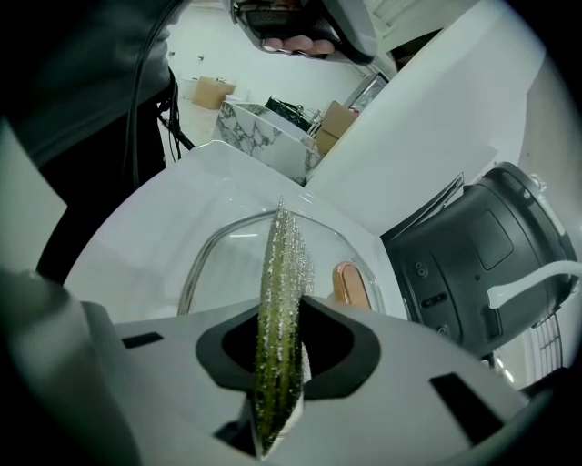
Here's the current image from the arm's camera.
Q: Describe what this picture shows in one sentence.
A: A gripper holds a long green bumpy object over a clear container on a white surface, with a dark grey appliance to the right and a person's hand holding a device at the top.
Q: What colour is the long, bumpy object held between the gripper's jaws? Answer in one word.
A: Green
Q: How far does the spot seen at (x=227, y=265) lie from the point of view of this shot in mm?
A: About 148 millimetres from the camera.
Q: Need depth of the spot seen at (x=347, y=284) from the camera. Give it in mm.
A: 119 millimetres.
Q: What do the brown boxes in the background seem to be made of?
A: They seem to be made of cardboard.
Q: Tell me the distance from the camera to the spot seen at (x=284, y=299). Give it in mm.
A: About 73 millimetres from the camera.
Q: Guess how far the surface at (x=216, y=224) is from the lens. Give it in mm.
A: Approximately 160 millimetres.
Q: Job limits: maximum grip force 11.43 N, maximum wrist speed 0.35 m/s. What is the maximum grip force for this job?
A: 11.43 N
